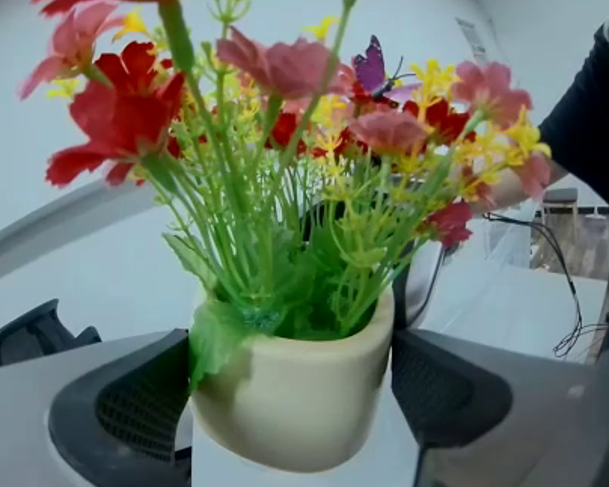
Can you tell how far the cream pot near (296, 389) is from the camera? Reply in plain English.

About 7.5 cm from the camera.

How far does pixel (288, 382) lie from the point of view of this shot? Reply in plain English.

Approximately 7.4 cm.

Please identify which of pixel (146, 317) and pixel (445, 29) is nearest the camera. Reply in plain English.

The nearer one is pixel (146, 317).

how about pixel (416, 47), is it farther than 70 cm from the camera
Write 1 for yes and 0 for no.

1

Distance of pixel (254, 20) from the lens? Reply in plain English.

Roughly 71.8 cm from the viewpoint.

